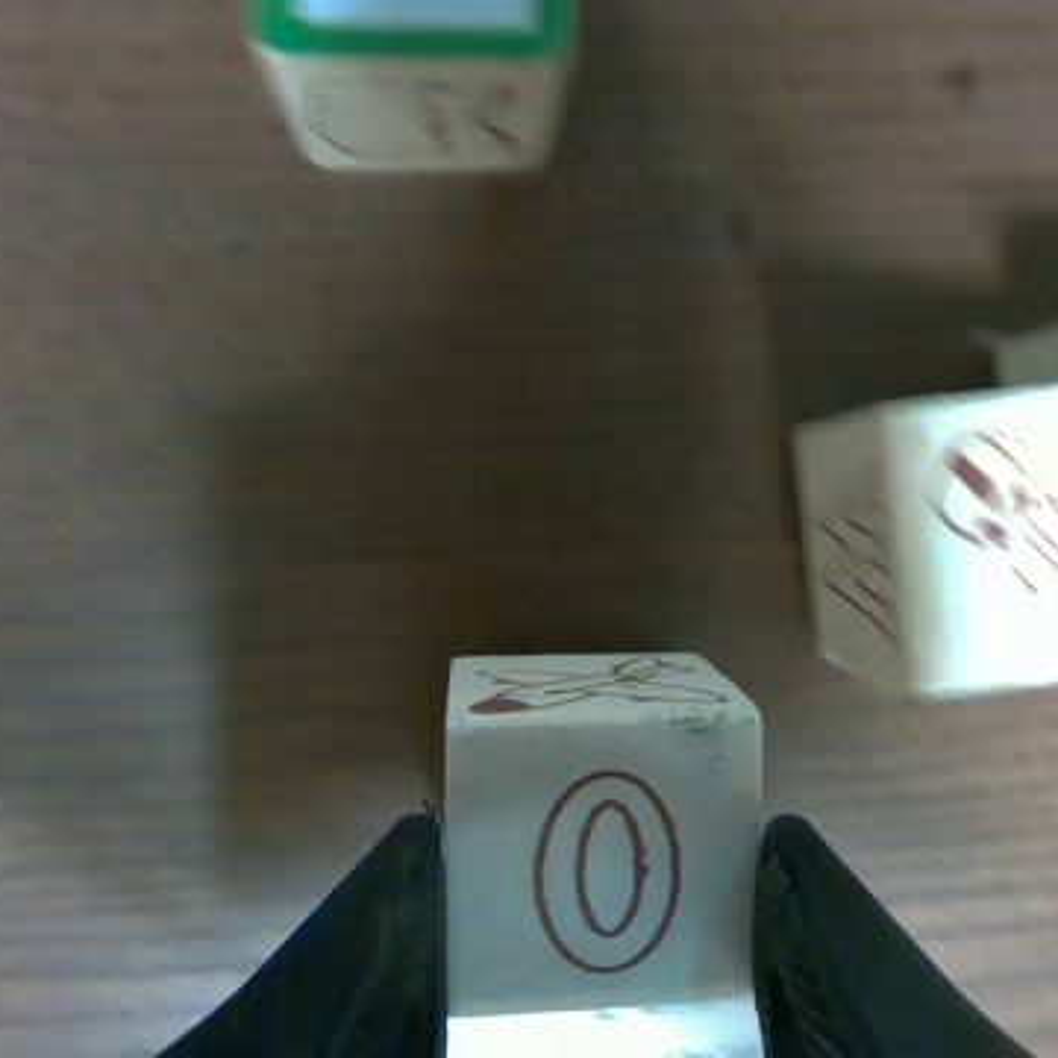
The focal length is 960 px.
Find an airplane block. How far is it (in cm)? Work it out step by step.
Position in the image: (418, 83)
Endpoints: (271, 86), (562, 86)
Size in pixels = 562 - 271 = 291 px
Physical size ~ 2.9 cm
Depth = focal length * physical size / size in pixels = 960 * 2.9 / 291 = 9.6 cm
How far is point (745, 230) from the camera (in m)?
0.125
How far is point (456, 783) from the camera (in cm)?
8.9
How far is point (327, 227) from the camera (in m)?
0.118
